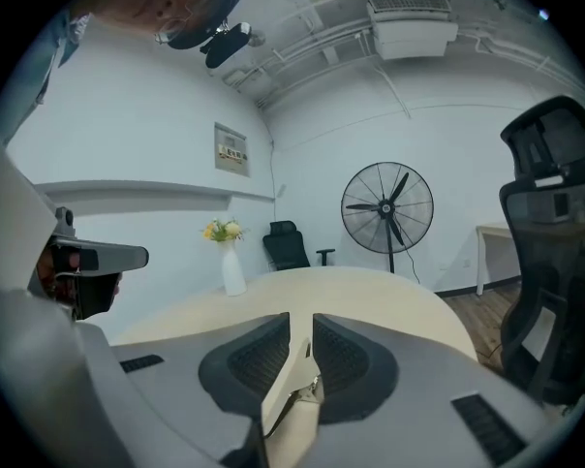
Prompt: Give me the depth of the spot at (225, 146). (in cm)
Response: 138.4 cm

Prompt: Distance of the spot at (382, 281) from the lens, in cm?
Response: 47.2 cm

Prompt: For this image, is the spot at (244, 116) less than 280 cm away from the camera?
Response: yes

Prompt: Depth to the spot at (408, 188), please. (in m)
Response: 1.006 m

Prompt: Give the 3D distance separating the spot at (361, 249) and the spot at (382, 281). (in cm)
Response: 123.3 cm

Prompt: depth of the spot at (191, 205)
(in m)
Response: 1.145 m

